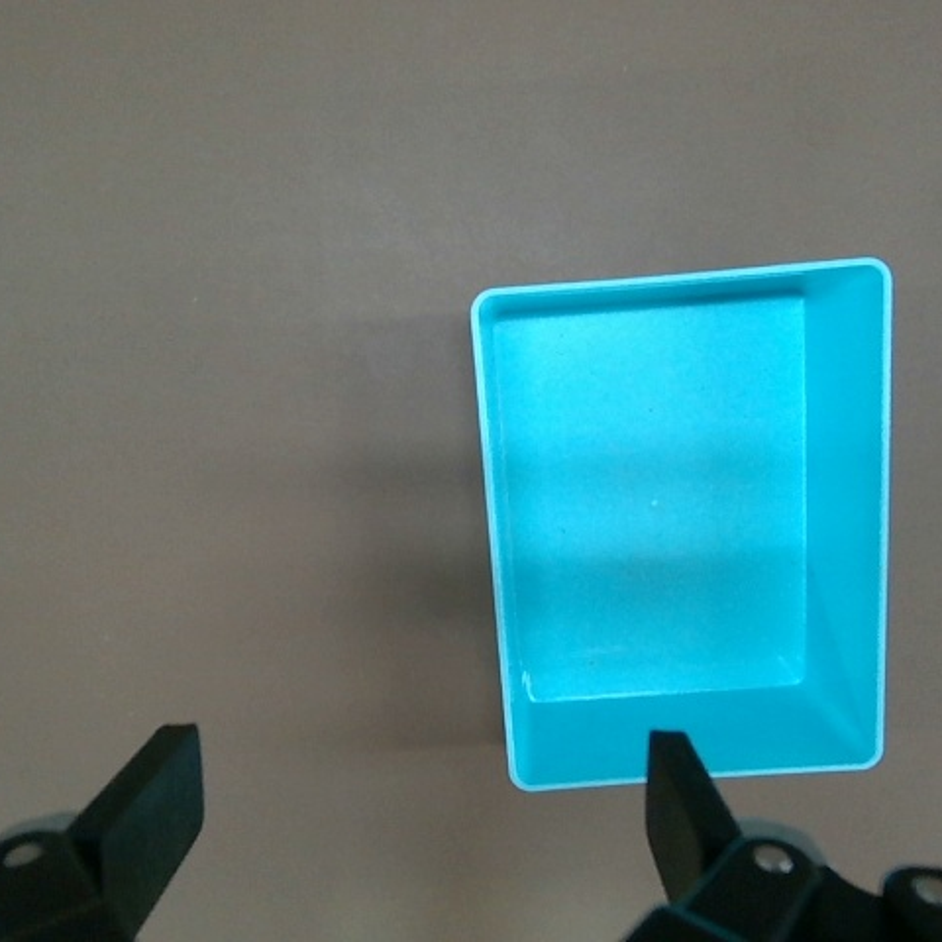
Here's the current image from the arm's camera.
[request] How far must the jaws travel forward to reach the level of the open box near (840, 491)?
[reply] 337 mm forward.
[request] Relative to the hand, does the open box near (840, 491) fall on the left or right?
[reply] Easy: right.
